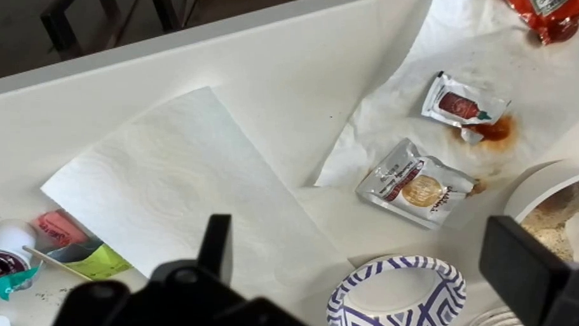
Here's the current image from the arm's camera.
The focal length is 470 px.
(1) I need the actual distance from pixel (x=213, y=73) to pixel (x=201, y=72), not the on-screen one. Give it in cm. Digits only.
Solution: 0.9
(2) What distance is pixel (x=156, y=89) from the camera at in cm? Digits only.
Solution: 36.1
(3) I need the actual distance from pixel (x=172, y=121) to pixel (x=338, y=79), not the on-screen one. Give it in cm. Digits only.
Solution: 13.8
(4) Say the depth of pixel (x=172, y=121). Give it in cm. Digits only.
Solution: 37.8
(5) Of pixel (x=255, y=191) and pixel (x=201, y=72), which is a longer way from the camera?
Solution: pixel (x=255, y=191)
(6) I want to know how far pixel (x=156, y=89) is from pixel (x=255, y=191). Give it in cm. Digits only.
Solution: 12.8
(7) Compute the depth of pixel (x=338, y=79) in camera coordinates. Give it in cm. Digits only.
Solution: 37.7
